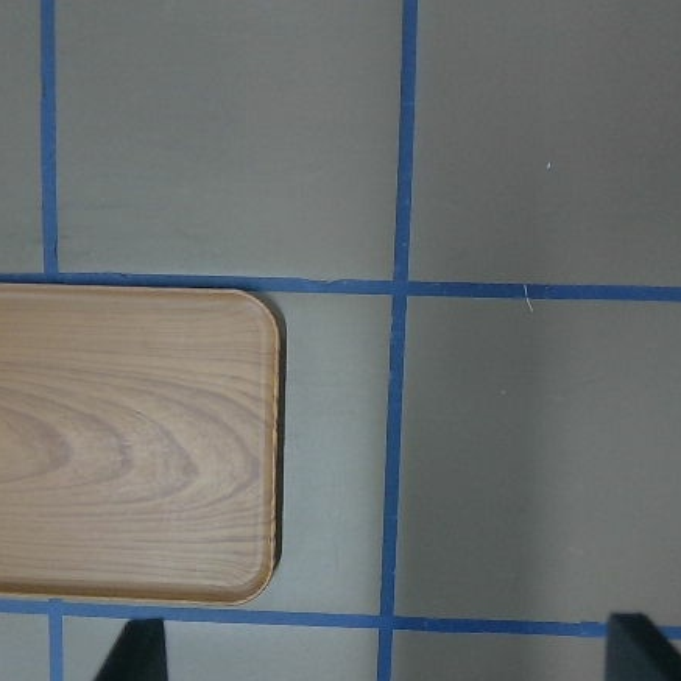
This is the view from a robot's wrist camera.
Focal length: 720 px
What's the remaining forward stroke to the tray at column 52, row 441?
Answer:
35.4 centimetres
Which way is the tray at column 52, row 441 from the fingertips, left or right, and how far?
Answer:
20.8 centimetres to the left
